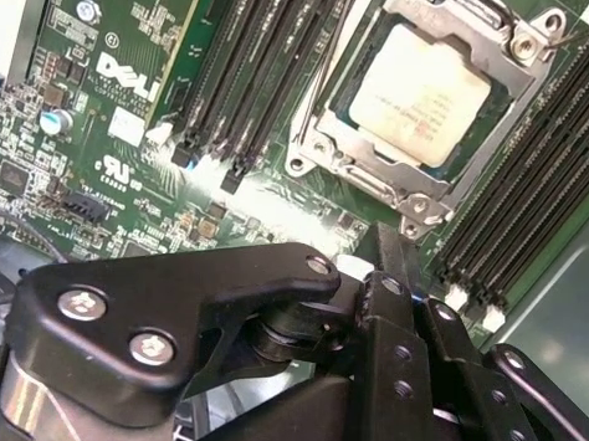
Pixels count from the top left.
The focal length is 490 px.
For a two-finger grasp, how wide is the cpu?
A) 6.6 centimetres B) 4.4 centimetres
B

